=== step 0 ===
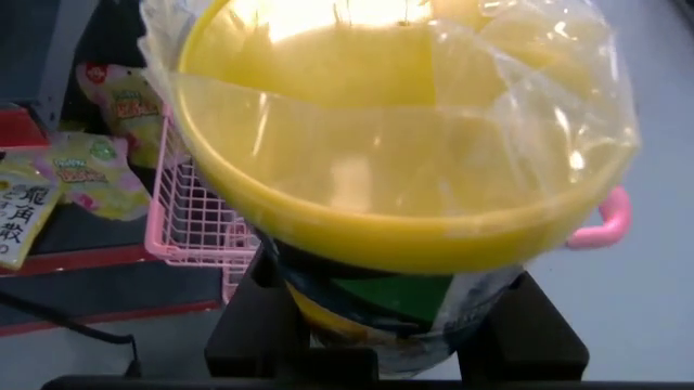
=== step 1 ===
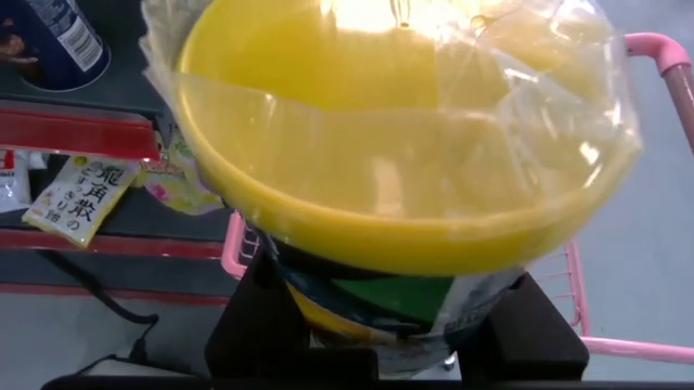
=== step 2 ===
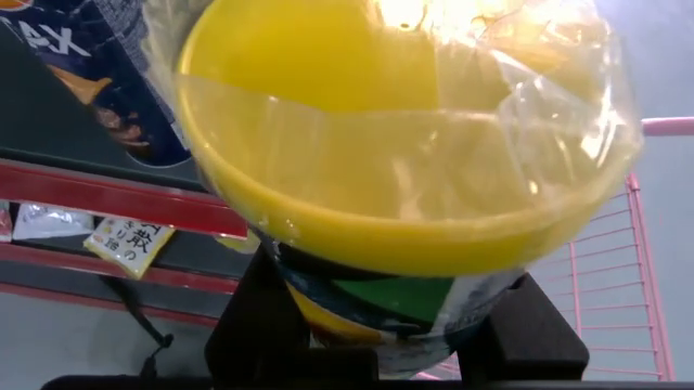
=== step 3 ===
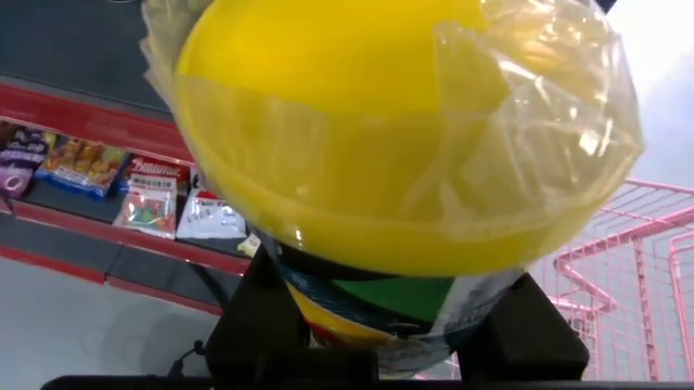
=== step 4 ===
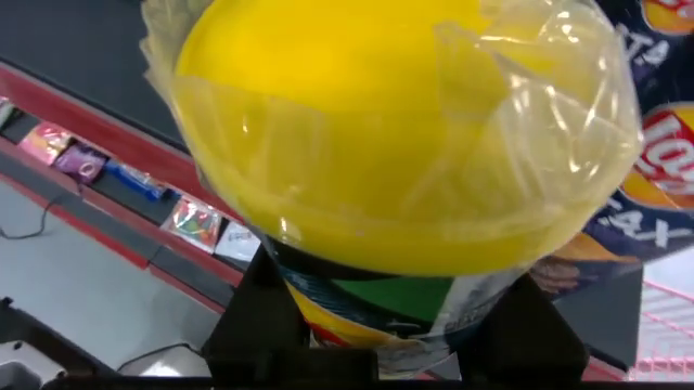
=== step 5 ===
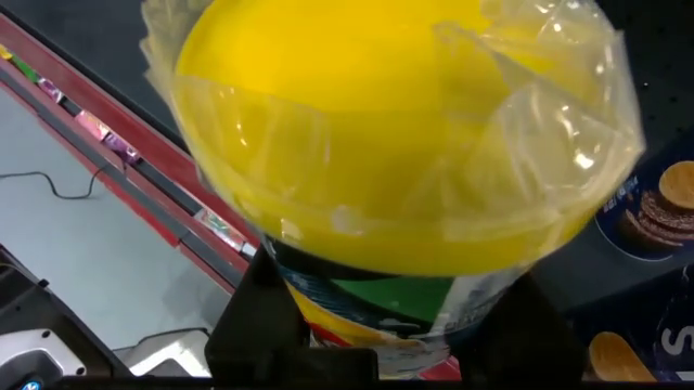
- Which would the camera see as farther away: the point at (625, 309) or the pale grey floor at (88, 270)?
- I think the pale grey floor at (88, 270).
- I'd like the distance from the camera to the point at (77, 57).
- Estimated at 39.0 centimetres.
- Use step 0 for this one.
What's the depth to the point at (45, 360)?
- Its depth is about 97.4 centimetres.
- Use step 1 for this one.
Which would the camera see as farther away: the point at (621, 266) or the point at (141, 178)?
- The point at (621, 266), by depth.
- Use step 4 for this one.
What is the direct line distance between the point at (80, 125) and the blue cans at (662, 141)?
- roughly 45.3 centimetres
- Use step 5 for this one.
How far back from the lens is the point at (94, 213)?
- Somewhere near 124.6 centimetres.
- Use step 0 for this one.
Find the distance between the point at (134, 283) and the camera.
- The camera is 101.0 centimetres from the point at (134, 283).
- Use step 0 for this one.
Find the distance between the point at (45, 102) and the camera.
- 32.6 centimetres, roughly.
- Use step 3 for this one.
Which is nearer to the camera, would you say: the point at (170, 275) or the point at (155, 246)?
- The point at (155, 246) sits closer.
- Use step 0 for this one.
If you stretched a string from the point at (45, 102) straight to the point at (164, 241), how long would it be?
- I get 24.4 centimetres.
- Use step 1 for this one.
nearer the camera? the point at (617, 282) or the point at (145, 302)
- The point at (145, 302) sits closer.
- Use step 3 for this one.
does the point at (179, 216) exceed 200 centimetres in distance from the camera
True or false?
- false
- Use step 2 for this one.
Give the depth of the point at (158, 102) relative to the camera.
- It's about 22.2 centimetres away.
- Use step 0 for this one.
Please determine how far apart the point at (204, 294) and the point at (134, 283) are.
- Close to 19.4 centimetres.
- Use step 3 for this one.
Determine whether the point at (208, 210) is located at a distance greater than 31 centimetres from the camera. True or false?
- true
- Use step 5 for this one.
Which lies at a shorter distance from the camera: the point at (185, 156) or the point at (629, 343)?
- The point at (629, 343) is closer to the camera.
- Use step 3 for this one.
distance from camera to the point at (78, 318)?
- Close to 105.5 centimetres.
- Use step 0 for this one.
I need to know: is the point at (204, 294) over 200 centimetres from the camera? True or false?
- false
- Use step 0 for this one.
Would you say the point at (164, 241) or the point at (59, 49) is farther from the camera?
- The point at (164, 241) is deeper.
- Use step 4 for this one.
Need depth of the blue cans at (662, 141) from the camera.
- 13.3 centimetres.
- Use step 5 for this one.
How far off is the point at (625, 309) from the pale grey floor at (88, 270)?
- It comes to 140.0 centimetres.
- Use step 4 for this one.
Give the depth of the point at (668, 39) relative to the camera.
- Depth: 21.6 centimetres.
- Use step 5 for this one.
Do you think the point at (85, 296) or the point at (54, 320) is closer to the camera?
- The point at (54, 320) is the nearer one.
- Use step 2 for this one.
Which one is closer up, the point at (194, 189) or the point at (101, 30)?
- The point at (101, 30), it seems.
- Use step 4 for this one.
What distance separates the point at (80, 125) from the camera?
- 36.4 centimetres, roughly.
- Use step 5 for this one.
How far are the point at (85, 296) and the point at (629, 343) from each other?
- I'd say 138.0 centimetres.
